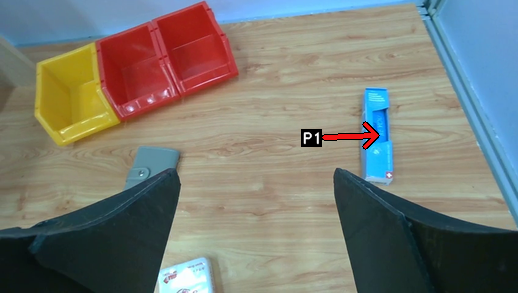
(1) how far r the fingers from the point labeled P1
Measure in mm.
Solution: Around 325 mm
